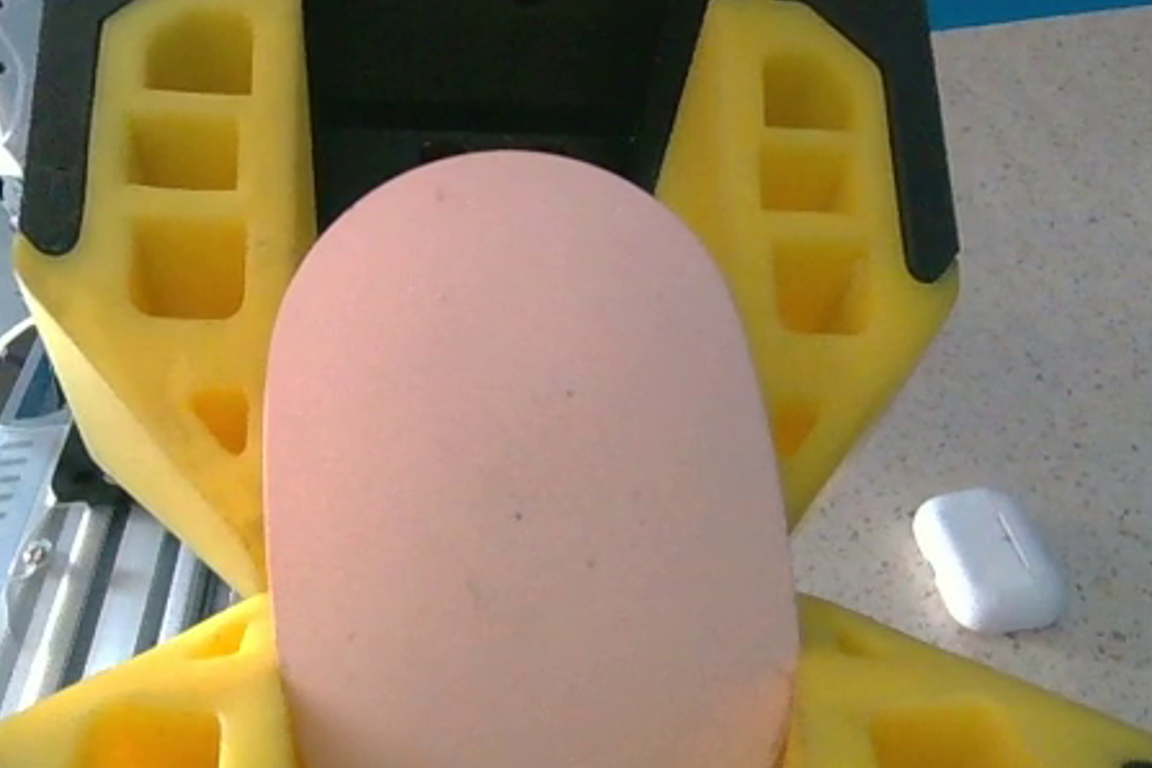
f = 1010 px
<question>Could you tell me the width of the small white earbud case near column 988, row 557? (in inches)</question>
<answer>Approximately 1.7 in</answer>
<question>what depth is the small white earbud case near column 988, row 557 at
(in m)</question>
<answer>Approximately 0.388 m</answer>
